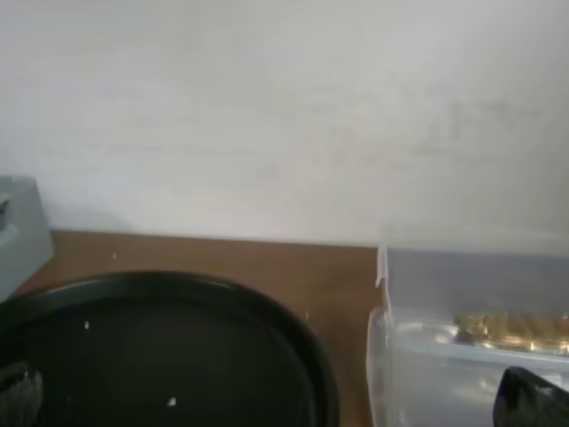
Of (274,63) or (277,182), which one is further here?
(277,182)

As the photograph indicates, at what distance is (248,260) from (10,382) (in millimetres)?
524

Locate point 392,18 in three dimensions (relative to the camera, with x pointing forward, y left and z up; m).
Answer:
(0.535, -0.120, 0.218)

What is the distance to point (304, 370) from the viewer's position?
1.331 feet

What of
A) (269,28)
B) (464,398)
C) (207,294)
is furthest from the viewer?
(269,28)

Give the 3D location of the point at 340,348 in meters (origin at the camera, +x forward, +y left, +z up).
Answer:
(0.447, -0.052, -0.126)

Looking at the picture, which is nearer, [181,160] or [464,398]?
[464,398]

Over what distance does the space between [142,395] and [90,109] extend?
0.394 metres

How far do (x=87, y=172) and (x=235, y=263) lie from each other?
250 millimetres

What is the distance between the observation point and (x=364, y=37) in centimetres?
54.6

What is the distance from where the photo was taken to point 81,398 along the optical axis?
376mm

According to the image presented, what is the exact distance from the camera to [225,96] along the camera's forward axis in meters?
0.591

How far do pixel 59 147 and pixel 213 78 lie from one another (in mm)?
241

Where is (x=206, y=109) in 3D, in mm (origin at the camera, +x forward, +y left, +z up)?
(600, 100, 132)

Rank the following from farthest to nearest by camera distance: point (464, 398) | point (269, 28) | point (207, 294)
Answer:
point (269, 28)
point (207, 294)
point (464, 398)

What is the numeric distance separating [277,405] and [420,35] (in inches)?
16.43

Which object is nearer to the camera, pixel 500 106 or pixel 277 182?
pixel 500 106

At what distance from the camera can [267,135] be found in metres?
0.605

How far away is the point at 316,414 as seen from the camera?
0.361m

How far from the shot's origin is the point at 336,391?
366 millimetres

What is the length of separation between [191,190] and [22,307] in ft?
0.845

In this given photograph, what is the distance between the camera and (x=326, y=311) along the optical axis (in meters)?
0.504

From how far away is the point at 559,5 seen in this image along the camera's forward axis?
0.506 meters
